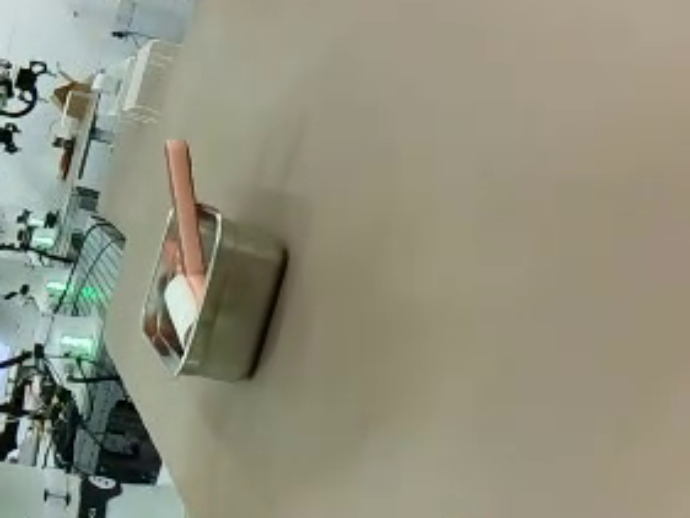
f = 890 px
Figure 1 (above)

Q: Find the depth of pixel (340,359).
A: Approx. 52.4 centimeters
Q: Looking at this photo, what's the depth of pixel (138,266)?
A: Approx. 112.0 centimeters
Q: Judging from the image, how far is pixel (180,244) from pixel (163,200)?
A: Approx. 43.3 centimeters
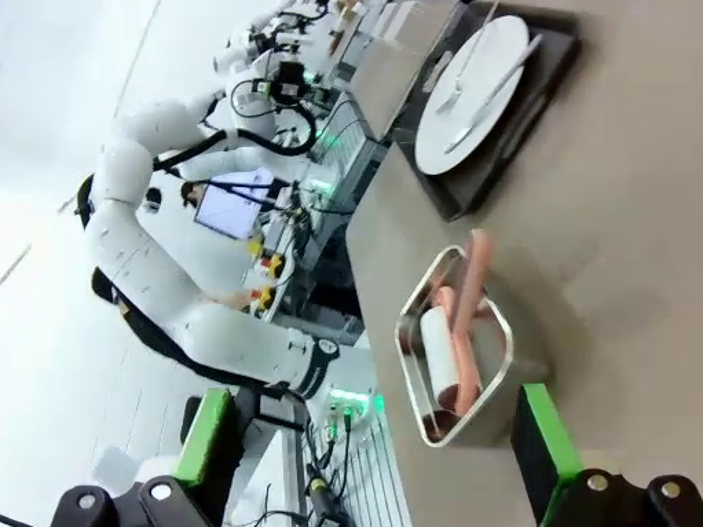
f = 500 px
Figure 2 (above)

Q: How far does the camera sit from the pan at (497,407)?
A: Approx. 36.4 centimeters
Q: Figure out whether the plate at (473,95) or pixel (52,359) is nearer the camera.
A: The plate at (473,95)
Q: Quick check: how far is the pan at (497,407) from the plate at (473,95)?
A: Approx. 46.8 centimeters
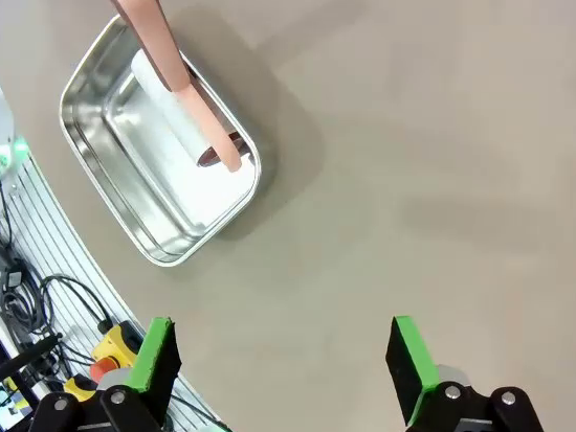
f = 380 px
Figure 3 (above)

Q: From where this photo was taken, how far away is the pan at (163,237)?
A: Approx. 29.7 centimeters
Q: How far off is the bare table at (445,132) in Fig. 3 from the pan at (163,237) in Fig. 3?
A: Approx. 23.0 centimeters
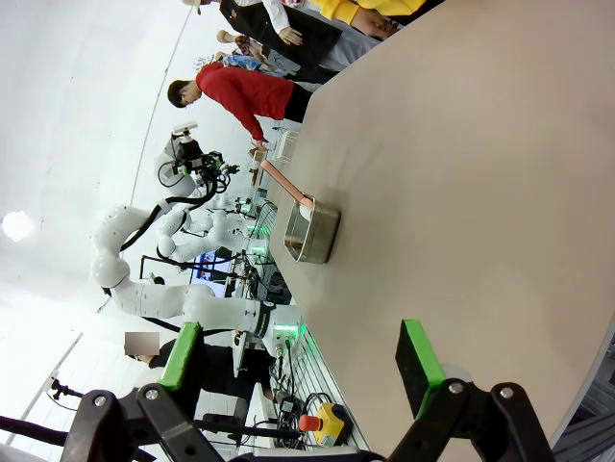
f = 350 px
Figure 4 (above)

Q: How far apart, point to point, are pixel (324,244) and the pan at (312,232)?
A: Approx. 3.7 centimeters
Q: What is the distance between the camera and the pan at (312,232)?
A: Approx. 61.6 centimeters
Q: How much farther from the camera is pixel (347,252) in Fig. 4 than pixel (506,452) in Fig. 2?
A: 18.9 centimeters
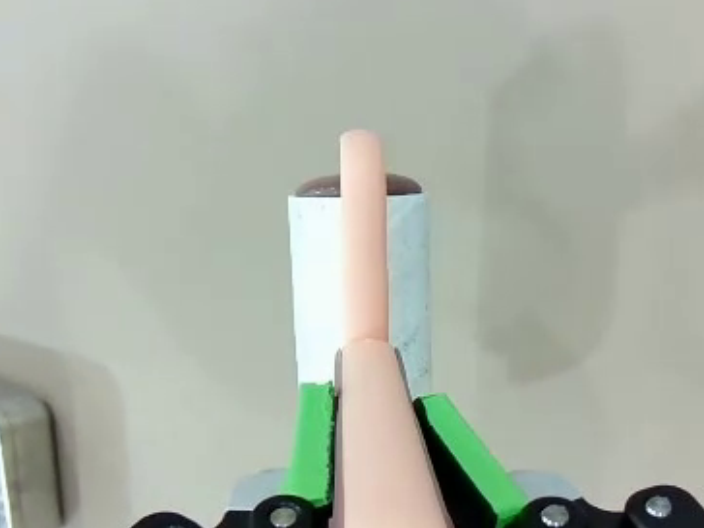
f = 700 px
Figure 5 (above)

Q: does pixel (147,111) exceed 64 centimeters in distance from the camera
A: No
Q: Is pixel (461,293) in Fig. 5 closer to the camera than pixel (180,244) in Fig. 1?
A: Yes
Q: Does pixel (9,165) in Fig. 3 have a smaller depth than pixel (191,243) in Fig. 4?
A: Yes
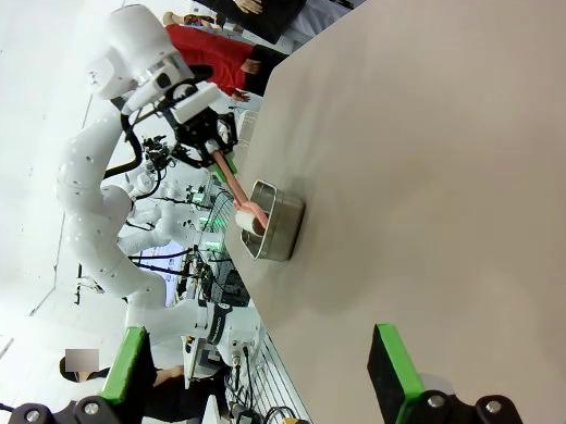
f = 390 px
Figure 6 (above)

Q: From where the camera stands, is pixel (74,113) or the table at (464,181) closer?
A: The table at (464,181)
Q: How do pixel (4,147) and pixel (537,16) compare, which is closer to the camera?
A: Pixel (537,16)
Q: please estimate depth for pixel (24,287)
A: Approx. 422.4 centimeters
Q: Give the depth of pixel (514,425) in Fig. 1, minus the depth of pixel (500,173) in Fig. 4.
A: 8.0 centimeters
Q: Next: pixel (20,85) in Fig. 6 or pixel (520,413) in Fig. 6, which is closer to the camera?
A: Pixel (520,413) in Fig. 6
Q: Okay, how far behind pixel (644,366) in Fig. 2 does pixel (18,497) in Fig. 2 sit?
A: Approx. 192.7 centimeters
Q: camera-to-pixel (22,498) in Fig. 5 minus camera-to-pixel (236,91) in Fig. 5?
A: Approx. 6.1 centimeters
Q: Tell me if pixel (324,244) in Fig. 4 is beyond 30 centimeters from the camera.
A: Yes
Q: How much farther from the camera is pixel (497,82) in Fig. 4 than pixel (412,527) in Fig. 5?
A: 19.2 centimeters
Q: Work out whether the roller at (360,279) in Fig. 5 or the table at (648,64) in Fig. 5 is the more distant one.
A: The table
